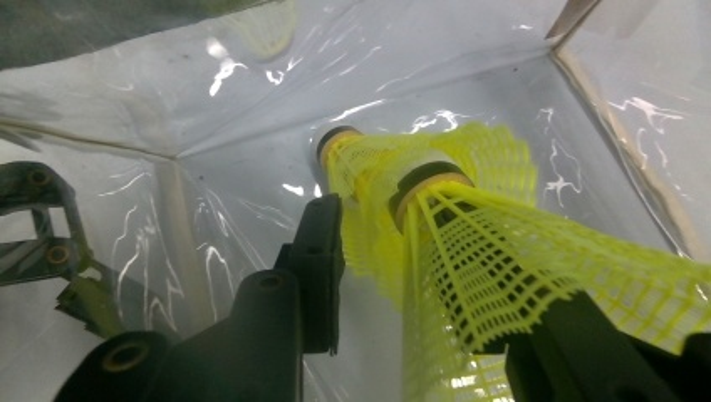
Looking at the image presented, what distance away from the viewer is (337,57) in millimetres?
224

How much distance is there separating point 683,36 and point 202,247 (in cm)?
31.5

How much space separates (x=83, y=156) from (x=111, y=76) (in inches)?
2.10

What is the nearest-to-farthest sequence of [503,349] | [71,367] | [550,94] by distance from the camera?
[503,349] < [71,367] < [550,94]

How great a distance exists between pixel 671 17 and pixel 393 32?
181mm

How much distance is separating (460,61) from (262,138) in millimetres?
128

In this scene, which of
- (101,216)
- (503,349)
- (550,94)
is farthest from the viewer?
(550,94)

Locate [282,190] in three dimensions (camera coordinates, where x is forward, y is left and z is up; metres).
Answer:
(0.197, 0.039, 0.005)

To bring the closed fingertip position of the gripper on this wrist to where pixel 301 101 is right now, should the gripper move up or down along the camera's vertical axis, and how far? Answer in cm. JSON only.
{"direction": "up", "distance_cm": 6.5}

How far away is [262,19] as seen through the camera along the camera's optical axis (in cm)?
23.2

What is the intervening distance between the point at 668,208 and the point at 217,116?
0.833ft

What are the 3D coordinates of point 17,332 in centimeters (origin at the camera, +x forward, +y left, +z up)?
(17.7, 16.5, -6.5)

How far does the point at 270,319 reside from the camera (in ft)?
0.202

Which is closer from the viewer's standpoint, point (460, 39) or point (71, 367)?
point (71, 367)

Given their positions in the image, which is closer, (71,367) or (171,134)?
(71,367)

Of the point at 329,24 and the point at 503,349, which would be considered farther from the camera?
the point at 329,24

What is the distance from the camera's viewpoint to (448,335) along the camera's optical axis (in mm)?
71

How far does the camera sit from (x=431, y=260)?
83 millimetres

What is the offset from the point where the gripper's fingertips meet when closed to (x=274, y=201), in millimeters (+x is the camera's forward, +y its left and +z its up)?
(82, 52, 6)

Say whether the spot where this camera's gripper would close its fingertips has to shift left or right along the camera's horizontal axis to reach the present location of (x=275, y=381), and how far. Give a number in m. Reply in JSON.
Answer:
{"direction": "left", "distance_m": 0.020}

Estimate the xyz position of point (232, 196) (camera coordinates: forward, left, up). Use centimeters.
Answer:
(19.5, 6.6, 0.2)

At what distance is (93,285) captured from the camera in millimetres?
107

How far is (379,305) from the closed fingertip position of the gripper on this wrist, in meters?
0.082

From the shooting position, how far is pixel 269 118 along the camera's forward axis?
21.0cm

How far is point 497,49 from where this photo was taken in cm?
22.4

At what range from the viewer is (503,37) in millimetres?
227

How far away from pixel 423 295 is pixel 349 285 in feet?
0.350
